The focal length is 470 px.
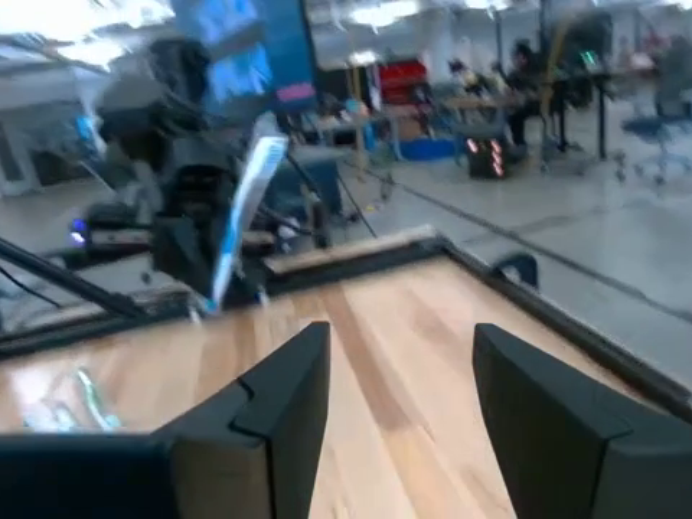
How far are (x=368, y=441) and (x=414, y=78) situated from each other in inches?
211.03

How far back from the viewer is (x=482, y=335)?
0.099 m

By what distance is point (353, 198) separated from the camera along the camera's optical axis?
486.3cm

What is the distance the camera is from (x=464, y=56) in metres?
5.028

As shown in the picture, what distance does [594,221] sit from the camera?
10.694 feet

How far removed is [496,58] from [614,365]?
523.0 centimetres

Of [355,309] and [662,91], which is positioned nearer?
[355,309]

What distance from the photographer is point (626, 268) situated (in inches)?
98.96

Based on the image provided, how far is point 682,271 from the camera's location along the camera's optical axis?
237.3cm

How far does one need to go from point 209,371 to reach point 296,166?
71.6 cm

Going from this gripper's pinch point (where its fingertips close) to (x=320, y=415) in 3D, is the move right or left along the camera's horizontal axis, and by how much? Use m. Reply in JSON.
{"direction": "left", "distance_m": 0.018}

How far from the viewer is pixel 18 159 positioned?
4245mm

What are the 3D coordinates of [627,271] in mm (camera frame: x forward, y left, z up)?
(2474, -1524, -66)

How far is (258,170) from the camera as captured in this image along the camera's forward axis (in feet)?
1.026

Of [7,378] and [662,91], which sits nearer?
[7,378]

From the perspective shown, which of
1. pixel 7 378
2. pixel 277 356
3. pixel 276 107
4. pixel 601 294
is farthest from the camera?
pixel 601 294

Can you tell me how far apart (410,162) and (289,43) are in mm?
5126

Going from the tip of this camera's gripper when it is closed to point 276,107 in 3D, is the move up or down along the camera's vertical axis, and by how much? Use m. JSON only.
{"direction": "up", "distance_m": 0.379}

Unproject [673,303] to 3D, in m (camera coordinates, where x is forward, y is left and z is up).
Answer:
(2.104, -1.515, -0.203)

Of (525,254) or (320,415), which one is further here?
(525,254)

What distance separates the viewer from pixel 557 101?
186.31 inches

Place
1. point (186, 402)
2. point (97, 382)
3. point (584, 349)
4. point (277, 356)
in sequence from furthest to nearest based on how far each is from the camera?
1. point (97, 382)
2. point (186, 402)
3. point (584, 349)
4. point (277, 356)

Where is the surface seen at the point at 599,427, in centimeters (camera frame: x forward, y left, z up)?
(6.0, -3.3, -2.2)

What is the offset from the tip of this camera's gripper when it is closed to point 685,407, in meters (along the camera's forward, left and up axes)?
(0.252, -0.256, -0.098)

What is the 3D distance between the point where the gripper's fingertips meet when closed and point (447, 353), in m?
0.426

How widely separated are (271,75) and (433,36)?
4.611 m

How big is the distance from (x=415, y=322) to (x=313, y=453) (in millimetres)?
519
